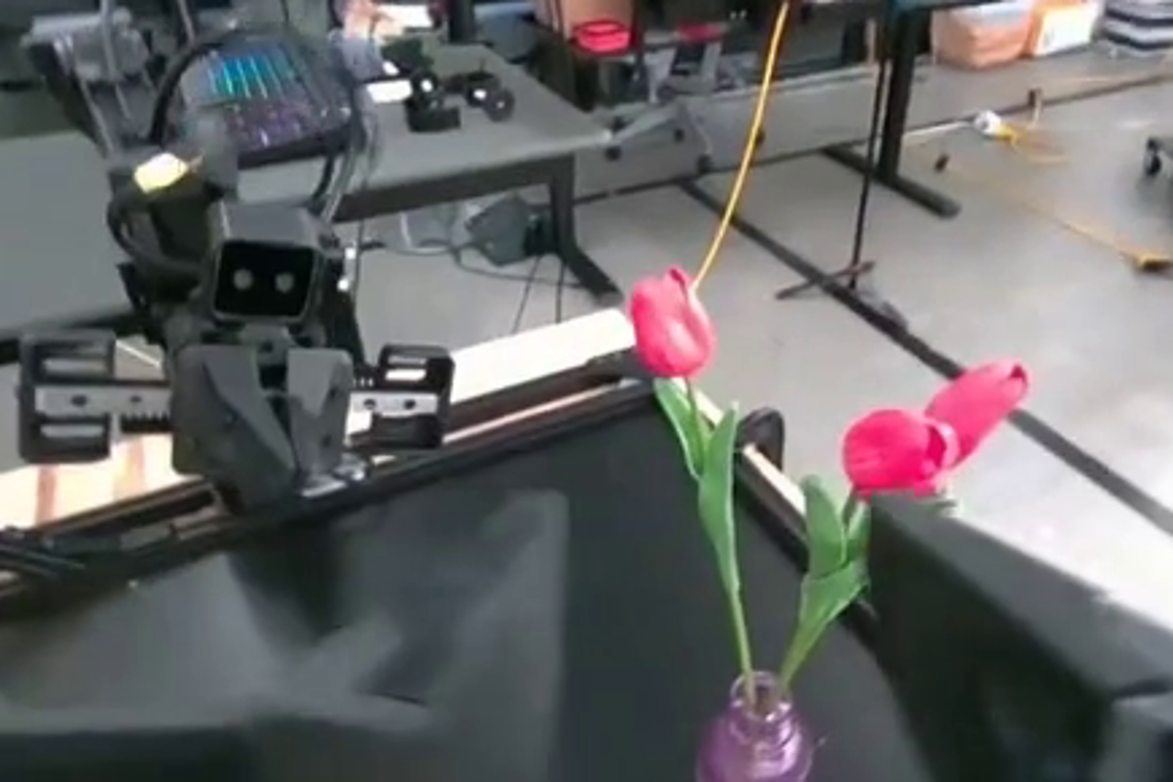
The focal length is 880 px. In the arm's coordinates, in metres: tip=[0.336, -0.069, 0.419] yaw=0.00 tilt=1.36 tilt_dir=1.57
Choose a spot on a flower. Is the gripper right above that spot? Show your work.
Flower: pixel (899, 446)
Spot straight below the gripper: below the picture
Gap right in the picture ≈ 0.073 m
Gap up in the picture ≈ 0.159 m
Picture right, in the arm's axes = (cos(yaw), sin(yaw)) = (cos(0.00), sin(0.00)) = (1.000, 0.000)
Picture up, in the arm's axes = (-sin(yaw), cos(yaw)) = (0.000, 1.000)
Move = gap right · picture right + gap up · picture up = 0.073 · (1.000, 0.000) + 0.159 · (0.000, 1.000) = (0.073, 0.159) m
Target = tip + move = (0.336, -0.069) + (0.073, 0.159) = (0.409, 0.090) m
Distance to move = √(0.073² + 0.159²) = 0.175 m
Lined up (within 0.02 m)? 0.175 ≥ 0.02, so no
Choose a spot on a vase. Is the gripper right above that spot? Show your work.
Vase: pixel (756, 753)
Spot straight below the gripper: below the picture
Gap right in the picture ≈ 0.040 m
Gap up in the picture ≈ 0.189 m
Picture right, in the arm's axes = (cos(yaw), sin(yaw)) = (cos(0.00), sin(0.00)) = (1.000, 0.000)
Picture up, in the arm's axes = (-sin(yaw), cos(yaw)) = (0.000, 1.000)
Move = gap right · picture right + gap up · picture up = 0.040 · (1.000, 0.000) + 0.189 · (0.000, 1.000) = (0.040, 0.189) m
Target = tip + move = (0.336, -0.069) + (0.040, 0.189) = (0.376, 0.120) m
Distance to move = √(0.040² + 0.189²) = 0.193 m
Lined up (within 0.02 m)? 0.193 ≥ 0.02, so no
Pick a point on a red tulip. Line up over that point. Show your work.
Red tulip: pixel (672, 324)
Spot straight below the gripper: below the picture
Gap right in the picture ≈ -0.002 m
Gap up in the picture ≈ 0.265 m
Picture right, in the arm's axes = (cos(yaw), sin(yaw)) = (cos(0.00), sin(0.00)) = (1.000, 0.000)
Picture up, in the arm's axes = (-sin(yaw), cos(yaw)) = (0.000, 1.000)
Move = gap right · picture right + gap up · picture up = -0.002 · (1.000, 0.000) + 0.265 · (0.000, 1.000) = (-0.002, 0.265) m
Target = tip + move = (0.336, -0.069) + (-0.002, 0.265) = (0.334, 0.196) m
Distance to move = √((-0.002)² + 0.265²) = 0.265 m
Lined up already (within 0.02 m)? 0.265 ≥ 0.02, so no
